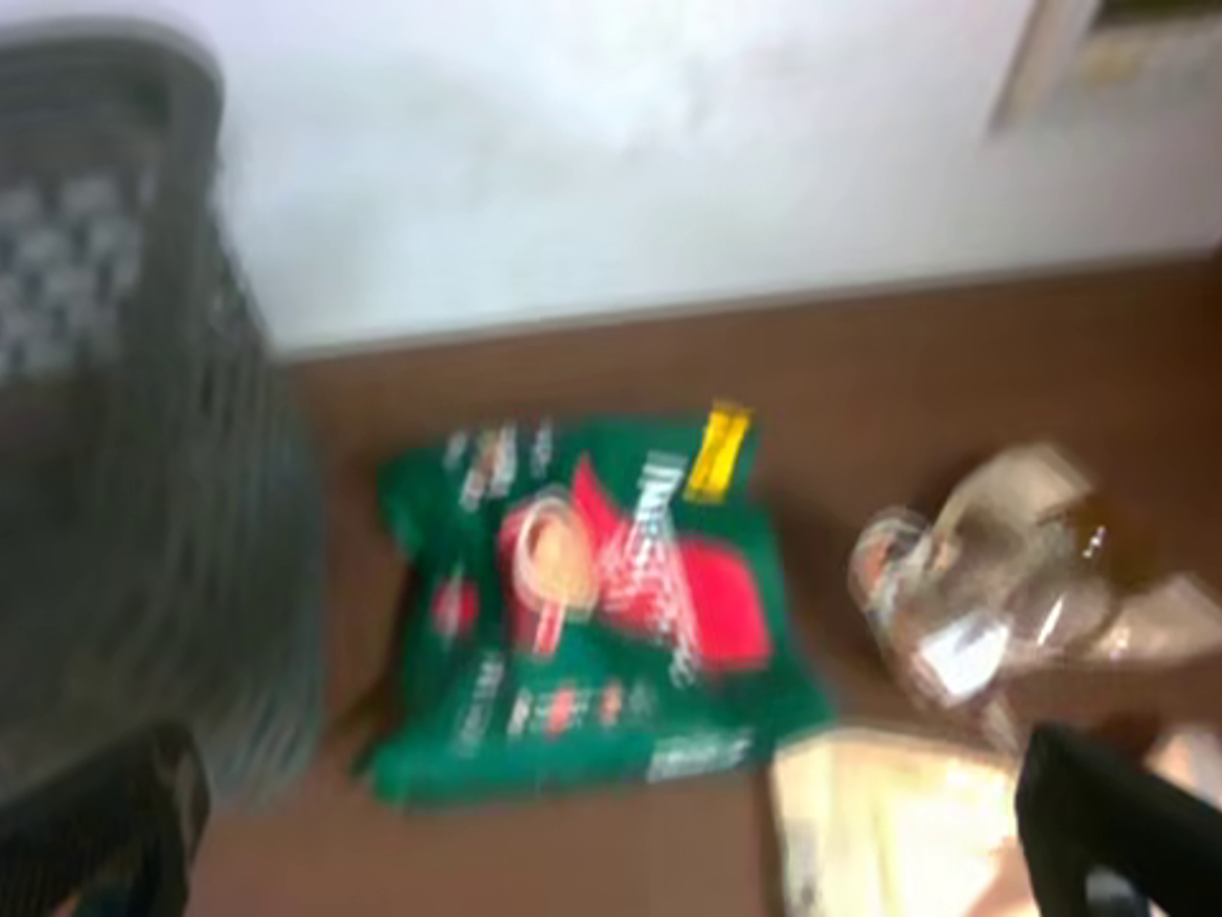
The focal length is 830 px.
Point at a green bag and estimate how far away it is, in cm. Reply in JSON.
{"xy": [602, 663], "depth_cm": 38.2}
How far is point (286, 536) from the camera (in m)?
0.397
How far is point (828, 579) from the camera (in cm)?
49.1
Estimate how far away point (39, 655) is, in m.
0.222
